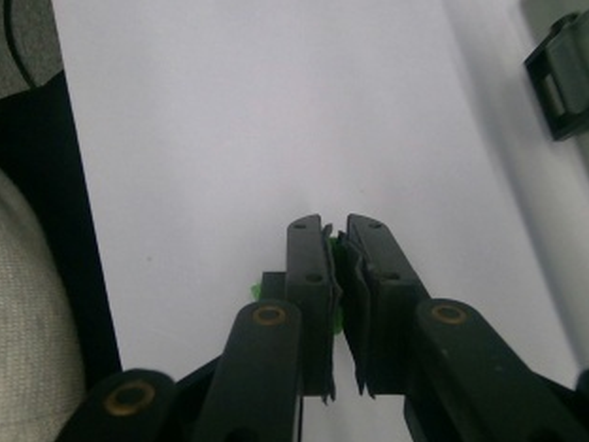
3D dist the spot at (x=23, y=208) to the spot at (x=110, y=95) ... 10 centimetres
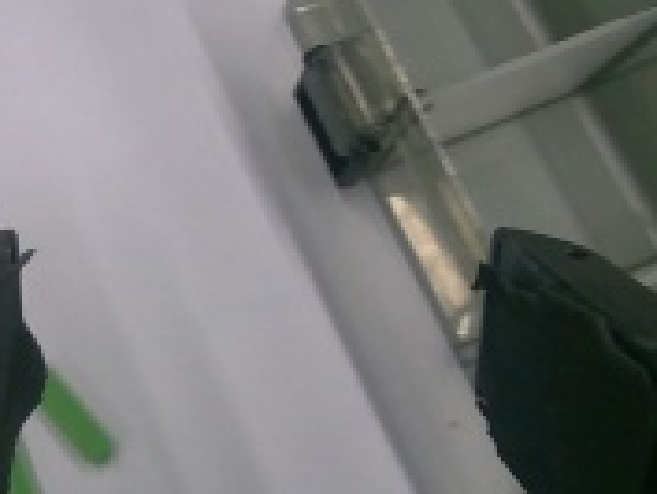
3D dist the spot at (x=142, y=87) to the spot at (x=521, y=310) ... 13 centimetres
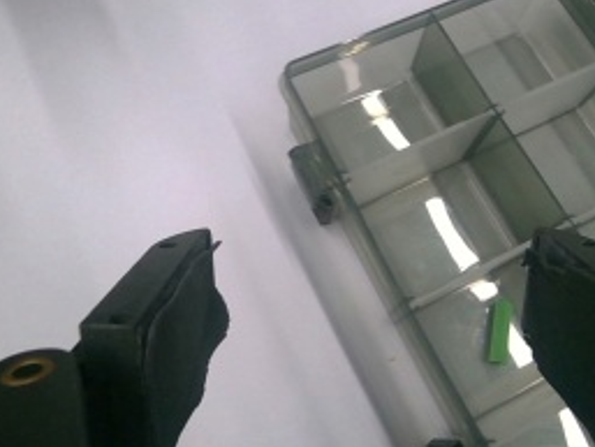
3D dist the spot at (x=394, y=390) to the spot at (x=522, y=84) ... 15 centimetres
